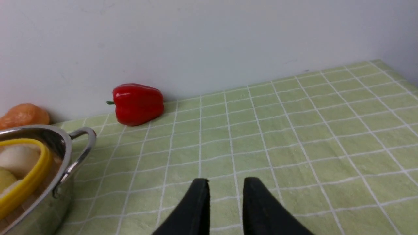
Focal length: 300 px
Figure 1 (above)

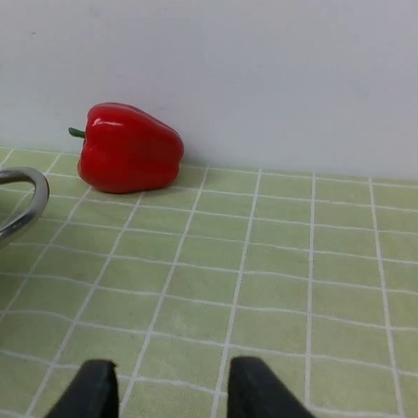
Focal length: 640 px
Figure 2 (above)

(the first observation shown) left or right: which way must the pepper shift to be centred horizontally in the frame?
Right.
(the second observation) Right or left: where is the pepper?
Left.
